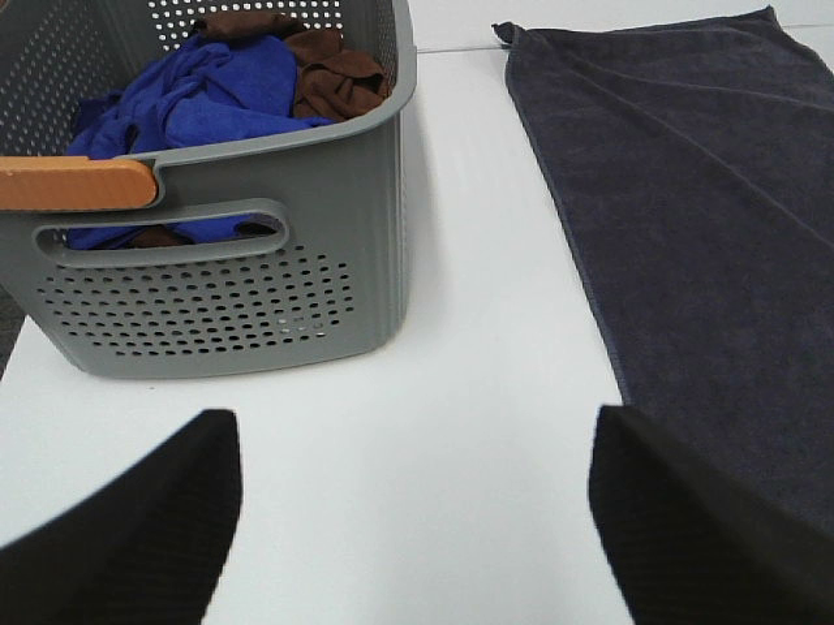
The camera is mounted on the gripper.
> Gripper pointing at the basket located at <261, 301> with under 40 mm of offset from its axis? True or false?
False.
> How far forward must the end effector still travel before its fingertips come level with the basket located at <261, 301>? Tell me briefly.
230 mm along the approach axis.
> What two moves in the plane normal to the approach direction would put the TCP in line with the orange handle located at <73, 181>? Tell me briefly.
Jog 135 mm to the left and 18 mm up.
